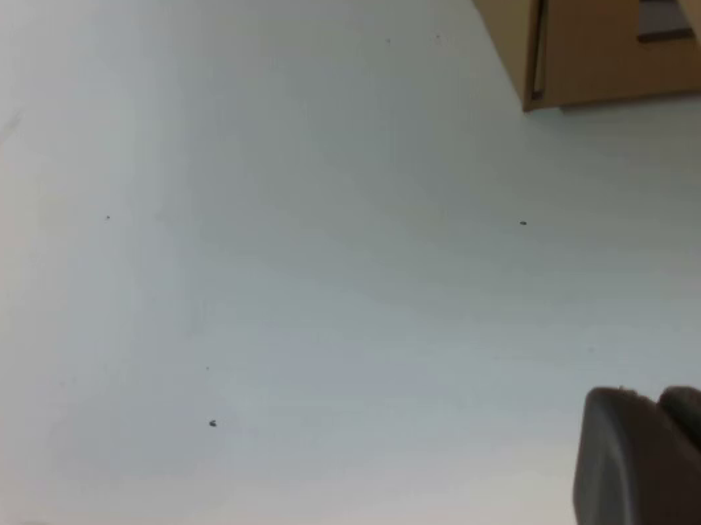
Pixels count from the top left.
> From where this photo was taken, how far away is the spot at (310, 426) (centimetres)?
Around 29.5 cm.
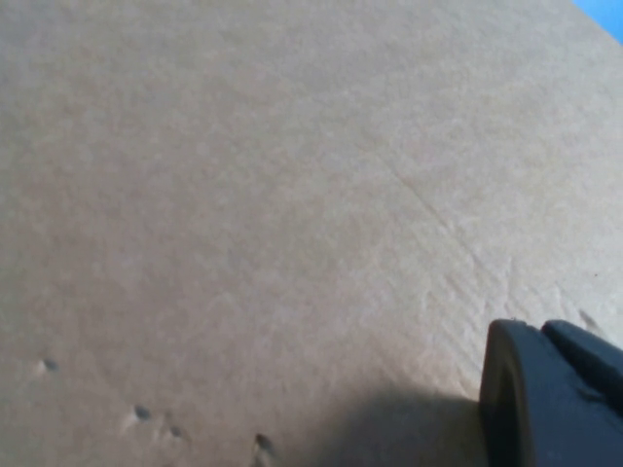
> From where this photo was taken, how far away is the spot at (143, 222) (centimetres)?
Around 12.0 cm.
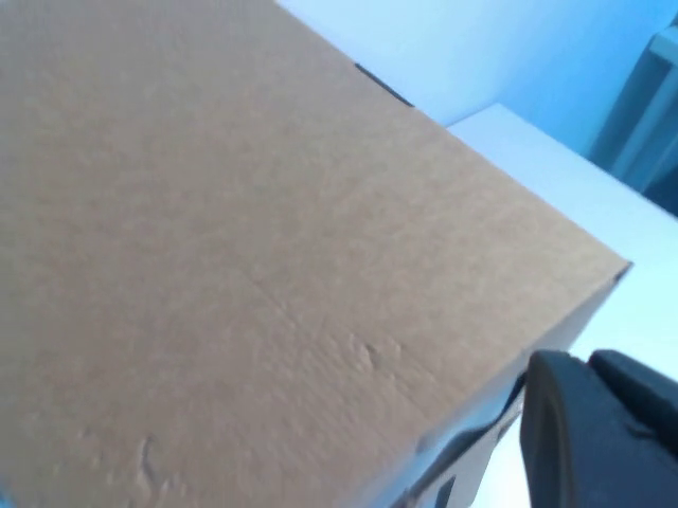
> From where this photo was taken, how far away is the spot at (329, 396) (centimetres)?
Around 24.3 cm.
